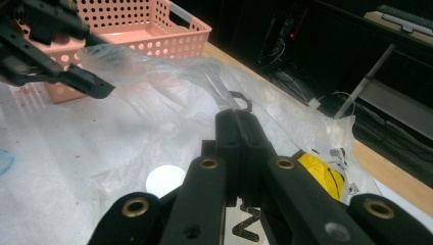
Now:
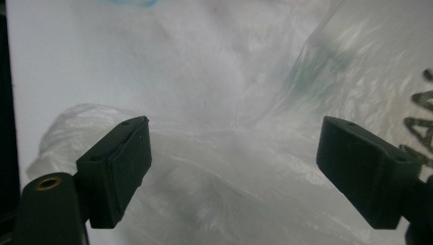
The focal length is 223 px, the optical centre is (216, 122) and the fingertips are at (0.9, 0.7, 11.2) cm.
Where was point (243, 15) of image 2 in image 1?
[109, 153]
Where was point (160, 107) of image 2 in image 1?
out of view
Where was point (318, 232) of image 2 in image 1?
out of view
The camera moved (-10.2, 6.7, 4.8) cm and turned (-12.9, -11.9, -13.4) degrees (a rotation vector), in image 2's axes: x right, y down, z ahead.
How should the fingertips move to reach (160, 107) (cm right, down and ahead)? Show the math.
Match in image 1: out of view, so can't triangulate
Depth ≈ 16.5 cm
Right of the camera = (x − centre x) × depth ÷ focal length = (160 − 216) × 16.5 ÷ 223 = -4.1 cm
Down from the camera = (y − centre y) × depth ÷ focal length = (107 − 122) × 16.5 ÷ 223 = -1.1 cm
Offset = (right, down, depth) − fingertips = (-4.1, -1.1, 16.5) − (0.9, 0.7, 11.2) = (-5.0, -1.8, 5.3) cm
Between the fingers? no
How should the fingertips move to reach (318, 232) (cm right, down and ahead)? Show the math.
Match in image 1: out of view, so can't triangulate
Depth ≈ 14.0 cm
Right of the camera = (x − centre x) × depth ÷ focal length = (318 − 216) × 14.0 ÷ 223 = 6.4 cm
Down from the camera = (y − centre y) × depth ÷ focal length = (232 − 122) × 14.0 ÷ 223 = 6.9 cm
Offset = (right, down, depth) − fingertips = (6.4, 6.9, 14.0) − (0.9, 0.7, 11.2) = (5.5, 6.2, 2.8) cm
Between the fingers? no
